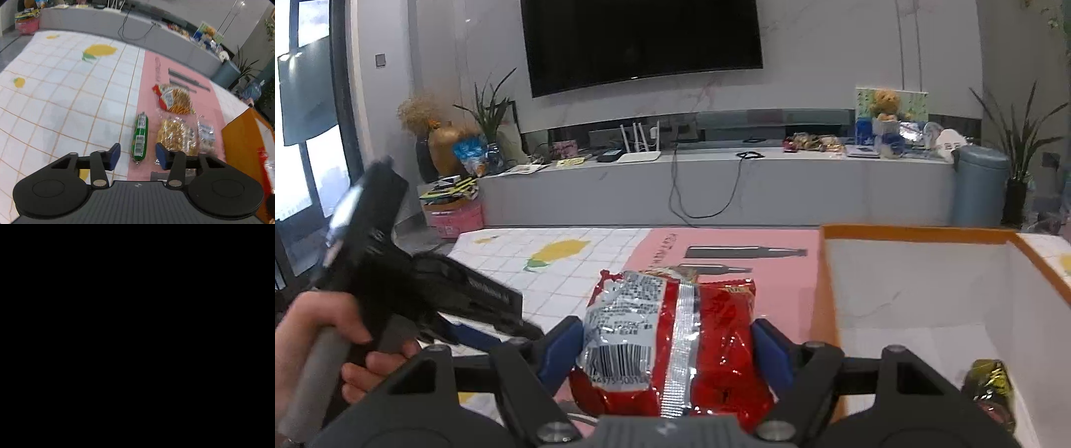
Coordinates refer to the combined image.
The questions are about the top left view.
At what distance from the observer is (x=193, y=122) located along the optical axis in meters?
0.273

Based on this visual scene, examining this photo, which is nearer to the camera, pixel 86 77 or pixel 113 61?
pixel 86 77

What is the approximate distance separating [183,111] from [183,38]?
1.255 m

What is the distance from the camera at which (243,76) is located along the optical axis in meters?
1.582

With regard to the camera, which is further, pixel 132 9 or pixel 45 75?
pixel 132 9

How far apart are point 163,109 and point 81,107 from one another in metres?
0.156

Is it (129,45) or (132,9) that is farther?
(132,9)

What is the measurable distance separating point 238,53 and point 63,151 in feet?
6.878

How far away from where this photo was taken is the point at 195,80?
400 millimetres

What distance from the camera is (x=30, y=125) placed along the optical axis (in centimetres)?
15.3

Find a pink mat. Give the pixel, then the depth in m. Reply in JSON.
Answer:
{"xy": [147, 82], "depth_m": 0.304}

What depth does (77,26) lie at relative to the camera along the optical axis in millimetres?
1078

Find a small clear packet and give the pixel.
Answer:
(206, 132)

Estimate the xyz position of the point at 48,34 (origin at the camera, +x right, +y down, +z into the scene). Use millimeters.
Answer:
(-327, -295, 305)

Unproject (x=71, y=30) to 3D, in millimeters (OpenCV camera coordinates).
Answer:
(-784, -993, 1107)

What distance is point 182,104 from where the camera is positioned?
26.1cm

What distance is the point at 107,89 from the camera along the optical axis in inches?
9.83

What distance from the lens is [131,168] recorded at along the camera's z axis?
181 millimetres

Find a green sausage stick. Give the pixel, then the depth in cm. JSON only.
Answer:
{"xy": [140, 137], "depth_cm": 19.1}

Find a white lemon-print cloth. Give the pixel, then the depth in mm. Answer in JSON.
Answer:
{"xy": [69, 89], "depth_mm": 217}

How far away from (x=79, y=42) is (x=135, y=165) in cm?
36.9
